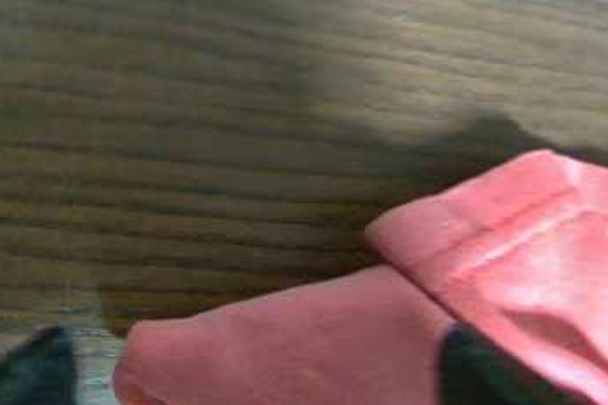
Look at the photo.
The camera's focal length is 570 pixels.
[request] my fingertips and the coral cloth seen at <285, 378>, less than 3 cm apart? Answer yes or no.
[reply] Yes.
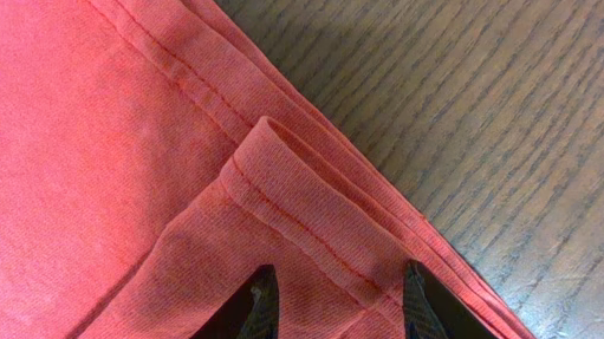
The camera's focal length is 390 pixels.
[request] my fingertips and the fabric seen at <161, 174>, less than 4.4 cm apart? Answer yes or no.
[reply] No.
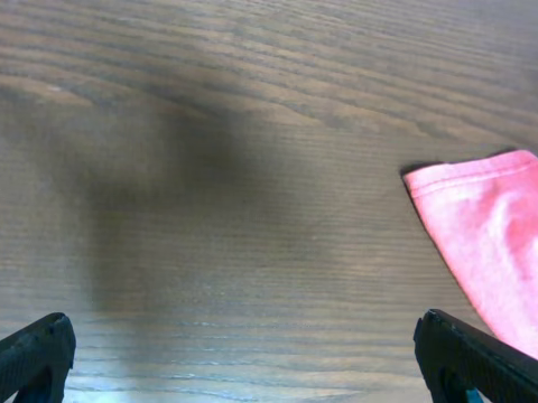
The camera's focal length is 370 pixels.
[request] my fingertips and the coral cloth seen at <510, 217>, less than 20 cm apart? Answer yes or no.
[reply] No.
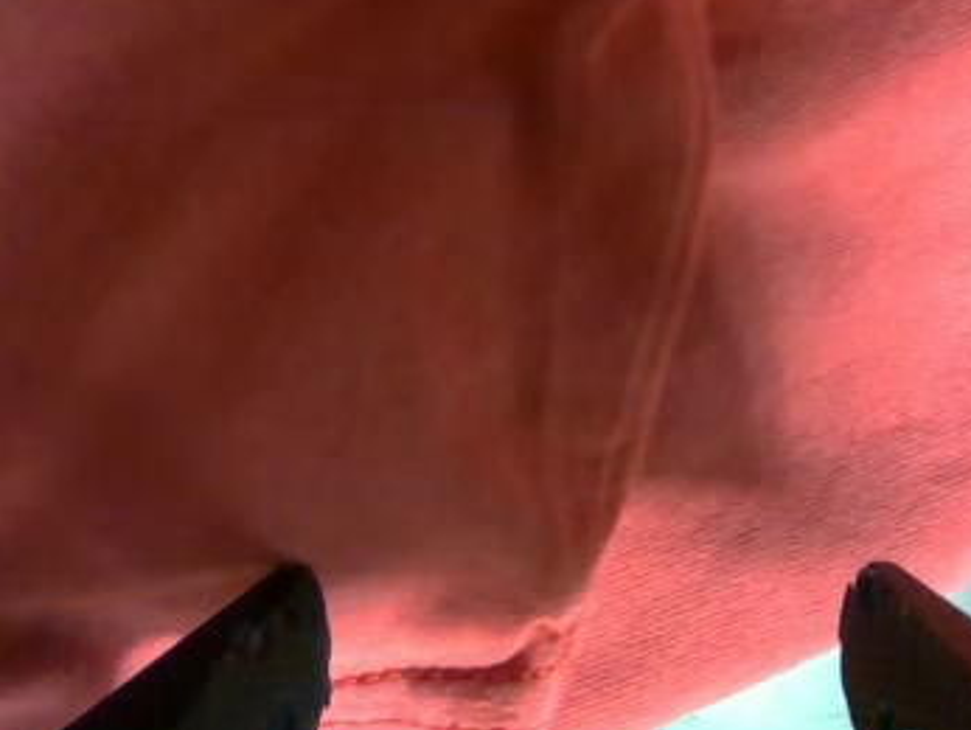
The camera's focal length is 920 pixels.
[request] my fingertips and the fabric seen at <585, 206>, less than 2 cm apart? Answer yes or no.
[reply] No.
